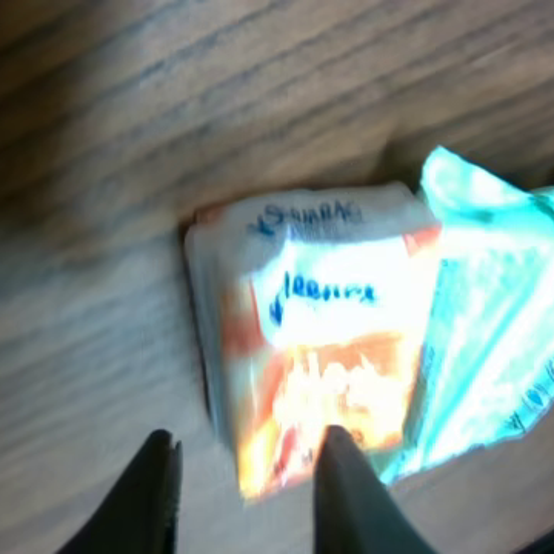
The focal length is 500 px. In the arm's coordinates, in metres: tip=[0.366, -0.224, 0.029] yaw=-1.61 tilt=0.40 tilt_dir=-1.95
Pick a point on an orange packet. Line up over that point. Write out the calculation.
Orange packet: at (316, 347)
Going straight down, the gripper lands at: (179, 332)
Error right in the picture ≈ 0.024 m
Error up in the picture ≈ 0.010 m (measured in the arm's xy plane; from this camera angle, the point appears below the landing spot)
Picture right, in the arm's axes = (cos(yaw), sin(yaw)) = (cos(-1.61), sin(-1.61)) = (-0.039, -0.999)
Picture up, in the arm's axes = (-sin(yaw), cos(yaw)) = (0.999, -0.039)
Move = error right × picture right + error up × picture up = 0.024 × (-0.039, -0.999) + 0.010 × (0.999, -0.039) = (0.009, -0.024) m
Goal = tip + move = (0.366, -0.224) + (0.009, -0.024) = (0.375, -0.248) m
Distance to move = √(0.009² + (-0.024)²) = 0.026 m
Lined up before the move (within 0.02 m)? 0.026 ≥ 0.02, so no
